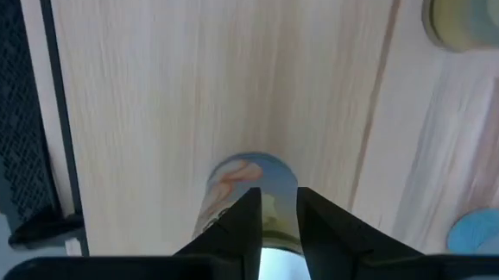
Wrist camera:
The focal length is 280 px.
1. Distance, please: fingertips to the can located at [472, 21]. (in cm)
Approximately 17.2 cm
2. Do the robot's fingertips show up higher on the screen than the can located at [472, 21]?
No
